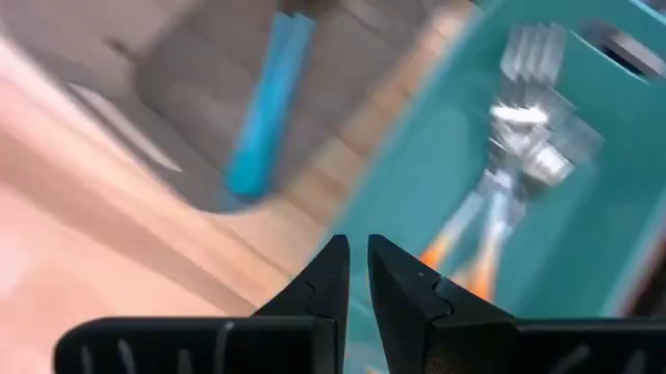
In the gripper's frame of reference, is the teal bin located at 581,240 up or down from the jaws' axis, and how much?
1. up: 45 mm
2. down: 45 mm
2. down: 45 mm
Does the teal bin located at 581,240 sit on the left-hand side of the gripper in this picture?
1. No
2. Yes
1. No
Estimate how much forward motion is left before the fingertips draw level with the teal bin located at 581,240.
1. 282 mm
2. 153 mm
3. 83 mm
3. 83 mm
